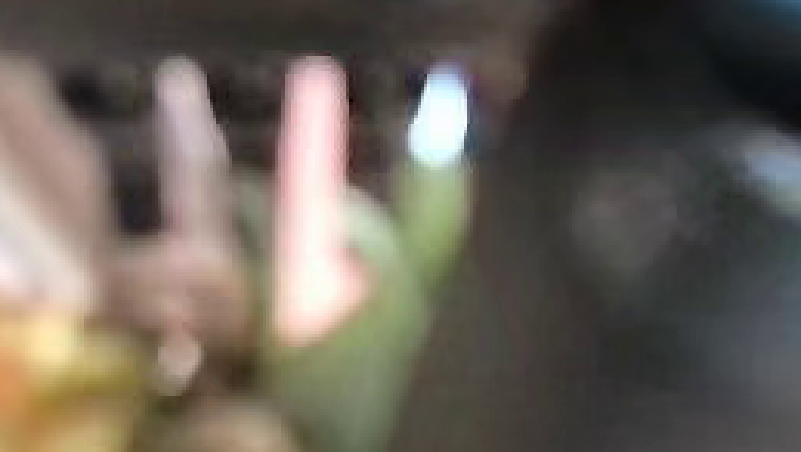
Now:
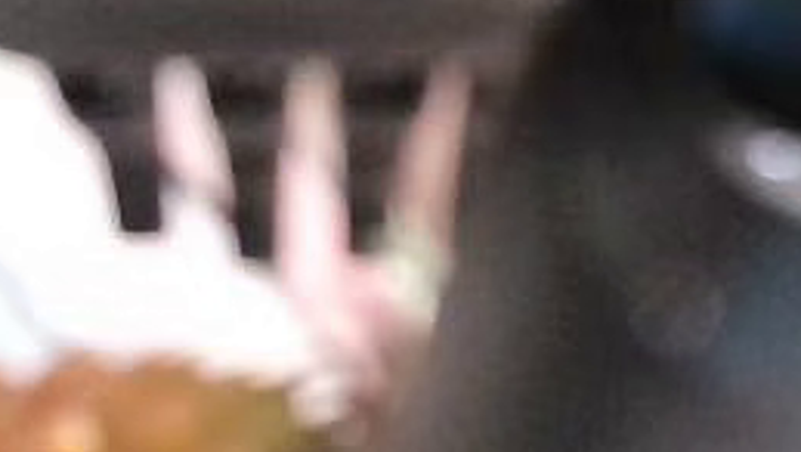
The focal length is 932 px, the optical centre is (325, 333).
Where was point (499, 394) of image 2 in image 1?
on the gripper
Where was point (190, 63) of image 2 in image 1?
on the gripper
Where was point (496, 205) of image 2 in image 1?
on the gripper
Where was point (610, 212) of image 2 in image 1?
on the gripper
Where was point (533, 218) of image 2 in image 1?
on the gripper
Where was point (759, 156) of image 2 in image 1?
on the gripper
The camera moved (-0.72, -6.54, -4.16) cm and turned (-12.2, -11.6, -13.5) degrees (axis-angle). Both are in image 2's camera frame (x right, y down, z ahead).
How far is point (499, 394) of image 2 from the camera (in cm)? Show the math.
Match in image 1: it moves with the camera, so can't triangulate
Depth ≈ 7.1 cm
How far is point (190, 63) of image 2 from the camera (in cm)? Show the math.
Match in image 1: it moves with the camera, so can't triangulate
Depth ≈ 7.0 cm
